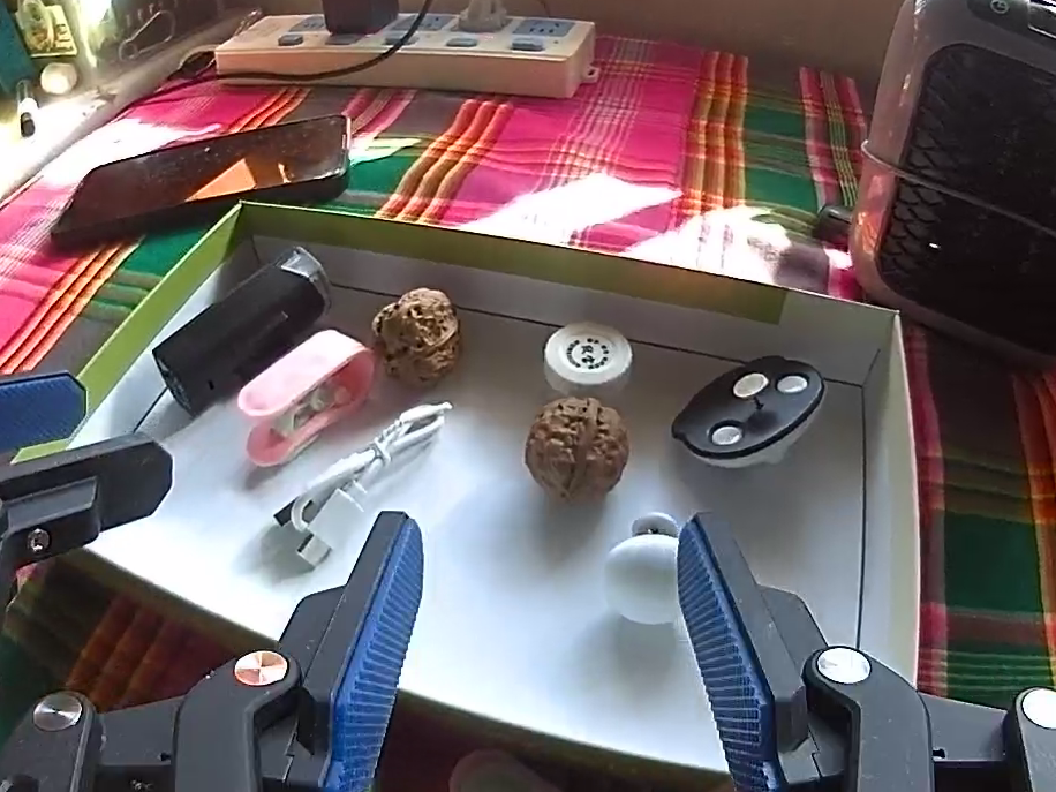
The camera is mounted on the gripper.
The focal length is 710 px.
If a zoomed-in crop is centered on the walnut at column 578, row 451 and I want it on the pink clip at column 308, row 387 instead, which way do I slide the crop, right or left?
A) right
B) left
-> B)
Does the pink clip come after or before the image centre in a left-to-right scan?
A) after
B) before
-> B)
